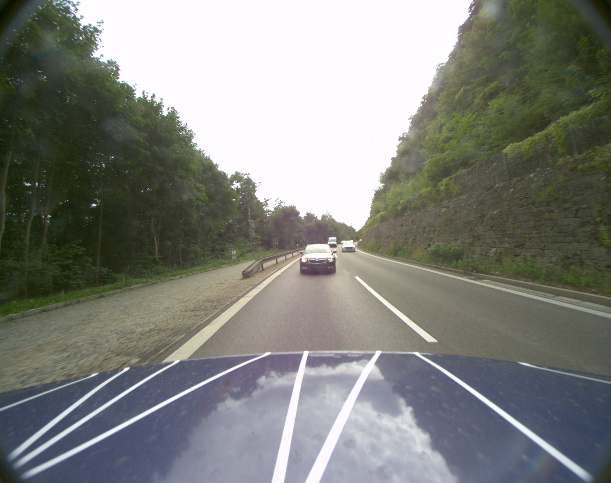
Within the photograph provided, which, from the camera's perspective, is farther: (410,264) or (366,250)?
(366,250)

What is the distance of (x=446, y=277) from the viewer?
9331mm

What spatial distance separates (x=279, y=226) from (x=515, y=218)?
53.6m

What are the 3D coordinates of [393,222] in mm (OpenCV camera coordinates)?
(9595, -2384, 23796)

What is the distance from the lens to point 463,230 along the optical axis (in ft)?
36.8

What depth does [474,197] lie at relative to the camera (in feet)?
35.8

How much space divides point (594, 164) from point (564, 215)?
1507 millimetres

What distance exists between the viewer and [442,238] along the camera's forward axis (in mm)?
12741

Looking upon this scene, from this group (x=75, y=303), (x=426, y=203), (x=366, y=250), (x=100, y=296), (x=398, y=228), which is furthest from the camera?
(x=366, y=250)

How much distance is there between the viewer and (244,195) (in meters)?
55.1

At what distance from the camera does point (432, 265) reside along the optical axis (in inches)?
476

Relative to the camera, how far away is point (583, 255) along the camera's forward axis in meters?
5.89

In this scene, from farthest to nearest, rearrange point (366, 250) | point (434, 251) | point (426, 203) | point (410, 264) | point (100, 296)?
point (366, 250) → point (426, 203) → point (410, 264) → point (434, 251) → point (100, 296)

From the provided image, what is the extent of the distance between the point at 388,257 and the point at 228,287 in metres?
15.0

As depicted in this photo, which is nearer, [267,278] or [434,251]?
[267,278]

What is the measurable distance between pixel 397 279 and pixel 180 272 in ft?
53.8

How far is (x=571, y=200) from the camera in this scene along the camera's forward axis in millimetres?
6542

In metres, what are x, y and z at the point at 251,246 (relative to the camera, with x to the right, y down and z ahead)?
(-10.96, 0.53, 42.26)

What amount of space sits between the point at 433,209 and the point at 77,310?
1902cm

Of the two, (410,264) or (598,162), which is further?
(410,264)

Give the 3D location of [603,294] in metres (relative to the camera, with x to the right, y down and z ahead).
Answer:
(7.05, 1.20, 5.10)

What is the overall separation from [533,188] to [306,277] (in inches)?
369

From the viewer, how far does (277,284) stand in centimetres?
868
